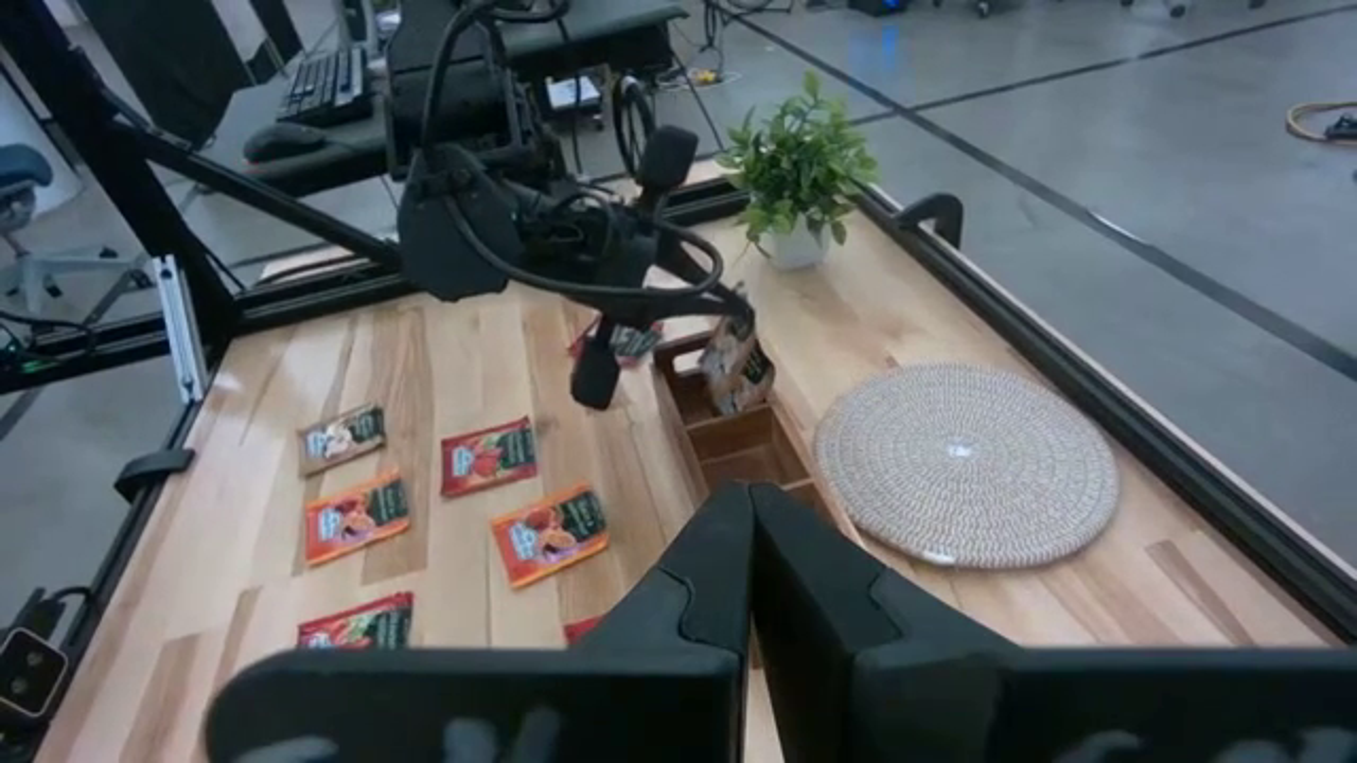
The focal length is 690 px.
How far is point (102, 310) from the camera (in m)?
2.752
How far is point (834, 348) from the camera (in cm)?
60.2
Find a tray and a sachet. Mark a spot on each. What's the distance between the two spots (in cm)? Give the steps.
Tray: at (730, 441), depth ≈ 49.9 cm
Sachet: at (738, 369), depth ≈ 49.8 cm
Gap in the image plane ≈ 5.2 cm
Depth gap = 49.9 − 49.8 = 0.1 cm
Straight-line distance = √(gap in the image plane² + depth gap²) = √(5.2² + 0.1²) = 5.2 cm
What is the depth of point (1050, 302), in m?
1.991
